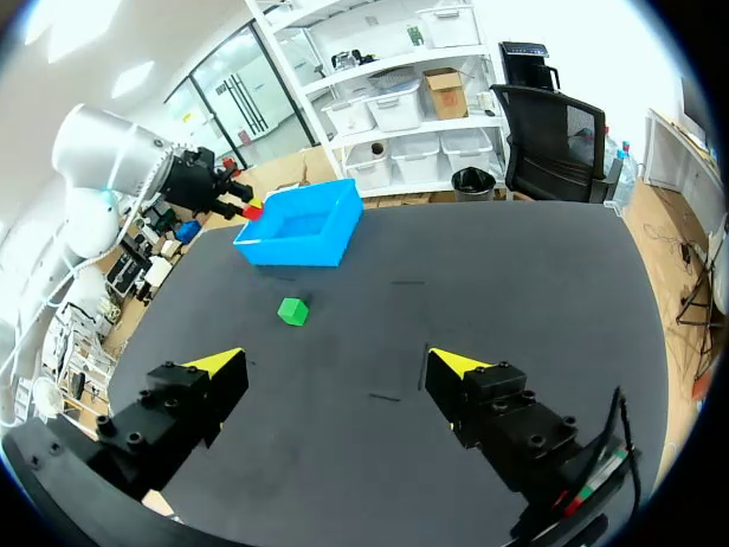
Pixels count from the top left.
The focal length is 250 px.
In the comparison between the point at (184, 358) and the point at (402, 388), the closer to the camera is the point at (402, 388).
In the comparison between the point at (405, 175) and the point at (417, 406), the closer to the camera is the point at (417, 406).
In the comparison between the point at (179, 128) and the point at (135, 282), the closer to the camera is the point at (135, 282).
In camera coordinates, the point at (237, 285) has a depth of 18.7 inches.
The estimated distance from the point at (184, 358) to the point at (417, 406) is 17.4 inches.
